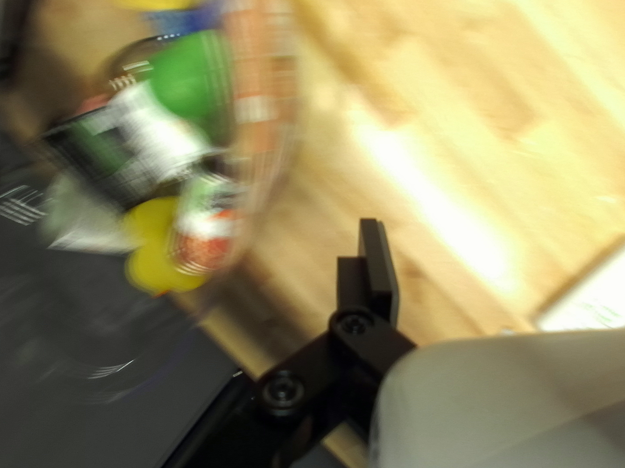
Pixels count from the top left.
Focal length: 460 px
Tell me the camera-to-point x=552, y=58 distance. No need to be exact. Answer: 14 inches
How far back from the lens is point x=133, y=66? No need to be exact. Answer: 15 inches
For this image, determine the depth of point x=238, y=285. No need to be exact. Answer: 23 inches
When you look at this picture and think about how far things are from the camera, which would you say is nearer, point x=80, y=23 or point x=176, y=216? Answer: Point x=176, y=216
